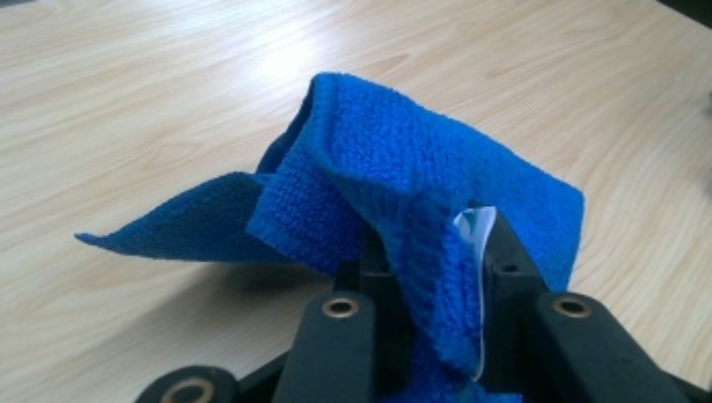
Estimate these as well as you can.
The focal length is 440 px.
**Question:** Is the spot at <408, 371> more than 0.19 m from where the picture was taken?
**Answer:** no

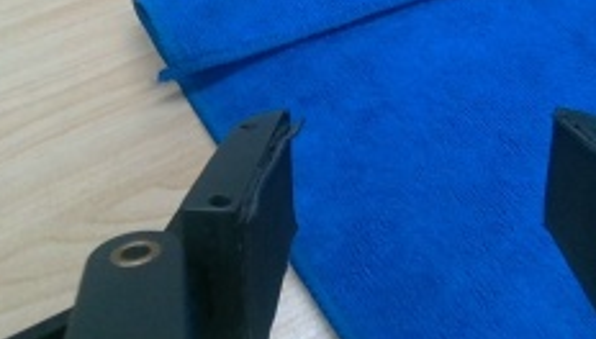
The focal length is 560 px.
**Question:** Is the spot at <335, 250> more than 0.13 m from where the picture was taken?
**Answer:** yes

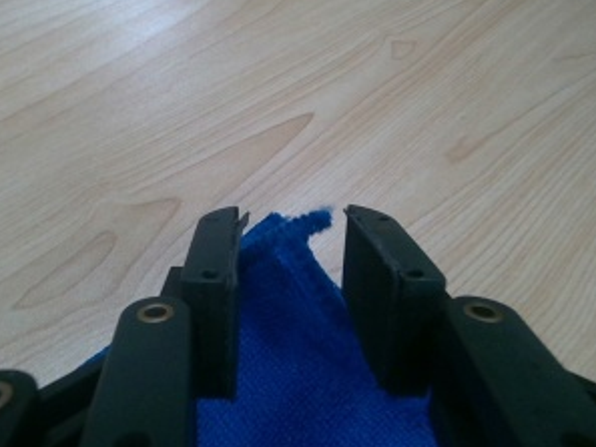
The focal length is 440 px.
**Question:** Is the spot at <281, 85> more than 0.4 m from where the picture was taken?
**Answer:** no

